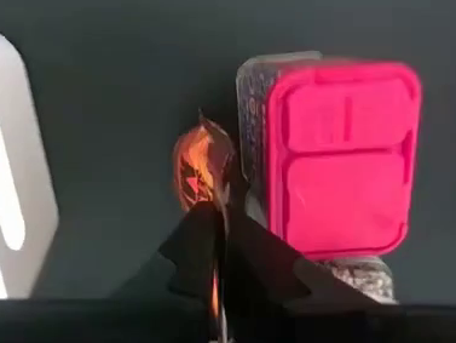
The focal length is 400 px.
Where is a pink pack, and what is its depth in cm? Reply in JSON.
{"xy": [341, 104], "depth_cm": 12.1}
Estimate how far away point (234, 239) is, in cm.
8.6
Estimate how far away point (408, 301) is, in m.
0.237
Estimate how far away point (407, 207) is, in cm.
13.1
